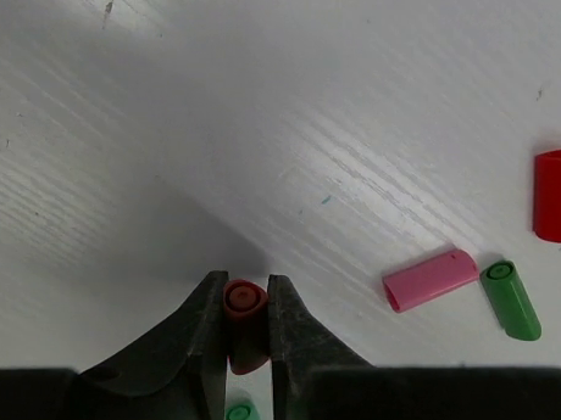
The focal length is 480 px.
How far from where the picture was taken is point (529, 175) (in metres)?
0.16

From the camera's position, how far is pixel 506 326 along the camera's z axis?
6.91 inches

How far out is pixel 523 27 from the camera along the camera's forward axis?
0.482ft

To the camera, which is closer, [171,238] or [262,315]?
[262,315]

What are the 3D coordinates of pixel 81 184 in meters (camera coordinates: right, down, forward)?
(-0.057, -0.007, 0.134)

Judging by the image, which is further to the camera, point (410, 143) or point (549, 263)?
point (549, 263)

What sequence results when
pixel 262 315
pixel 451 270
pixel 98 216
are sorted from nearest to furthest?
1. pixel 262 315
2. pixel 98 216
3. pixel 451 270

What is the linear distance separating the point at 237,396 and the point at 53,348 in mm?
64

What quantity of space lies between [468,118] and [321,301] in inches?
2.97

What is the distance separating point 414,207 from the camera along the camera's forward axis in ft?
0.52

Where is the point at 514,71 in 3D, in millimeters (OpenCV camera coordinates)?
(72, -43, 150)

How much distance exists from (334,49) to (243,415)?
0.12 meters

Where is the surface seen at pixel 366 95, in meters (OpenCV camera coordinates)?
(0.025, -0.034, 0.143)

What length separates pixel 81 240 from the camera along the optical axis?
0.14 metres

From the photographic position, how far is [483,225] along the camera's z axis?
0.17m

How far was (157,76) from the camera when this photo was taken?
0.13 meters

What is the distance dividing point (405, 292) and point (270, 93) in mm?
78

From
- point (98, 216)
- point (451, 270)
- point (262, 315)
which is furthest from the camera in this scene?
point (451, 270)

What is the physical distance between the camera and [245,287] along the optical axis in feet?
0.39

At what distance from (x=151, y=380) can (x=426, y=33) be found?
0.401ft

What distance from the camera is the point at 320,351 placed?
8.4 centimetres

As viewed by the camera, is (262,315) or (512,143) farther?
(512,143)

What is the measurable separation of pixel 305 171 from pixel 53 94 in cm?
7.4
